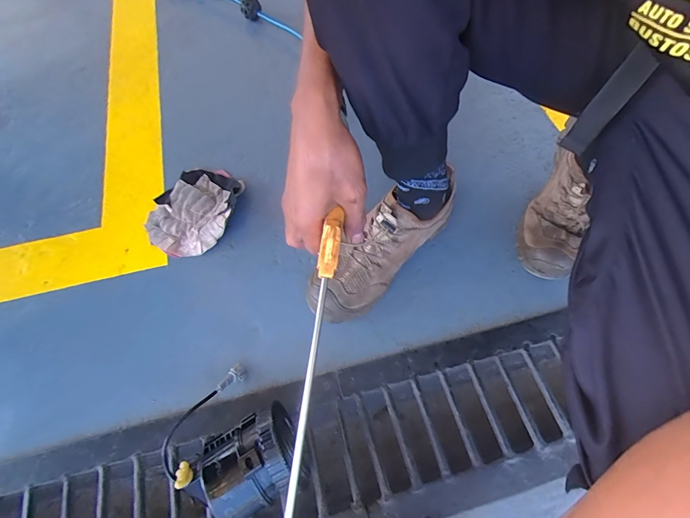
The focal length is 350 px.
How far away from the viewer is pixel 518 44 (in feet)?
1.00

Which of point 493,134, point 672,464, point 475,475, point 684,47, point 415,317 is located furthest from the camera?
point 493,134

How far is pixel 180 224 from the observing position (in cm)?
59.7

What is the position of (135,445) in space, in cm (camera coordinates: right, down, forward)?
(-26.9, 24.0, 45.4)

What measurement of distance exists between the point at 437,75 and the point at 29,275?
2.171ft

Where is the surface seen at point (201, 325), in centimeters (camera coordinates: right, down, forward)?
(-21.4, 9.9, 52.6)

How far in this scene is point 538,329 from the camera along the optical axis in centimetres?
51.6

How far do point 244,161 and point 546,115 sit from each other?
2.023 feet

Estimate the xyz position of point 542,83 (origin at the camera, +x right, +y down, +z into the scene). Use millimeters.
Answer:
(203, -181, 364)

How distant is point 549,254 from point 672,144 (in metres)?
0.26

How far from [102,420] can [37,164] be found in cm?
60.9

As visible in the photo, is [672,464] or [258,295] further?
[258,295]

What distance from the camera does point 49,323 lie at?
1.738 feet

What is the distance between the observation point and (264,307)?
0.55 meters

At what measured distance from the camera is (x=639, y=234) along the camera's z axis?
0.29 m

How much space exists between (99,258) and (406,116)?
20.71 inches

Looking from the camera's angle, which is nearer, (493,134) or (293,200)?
(293,200)

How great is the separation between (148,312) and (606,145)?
2.020 feet

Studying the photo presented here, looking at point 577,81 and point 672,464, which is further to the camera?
point 577,81

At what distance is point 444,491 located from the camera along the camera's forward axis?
429 millimetres

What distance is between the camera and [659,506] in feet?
0.66

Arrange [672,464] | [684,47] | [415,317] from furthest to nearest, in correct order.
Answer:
1. [415,317]
2. [672,464]
3. [684,47]

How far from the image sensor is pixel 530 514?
1.389 ft
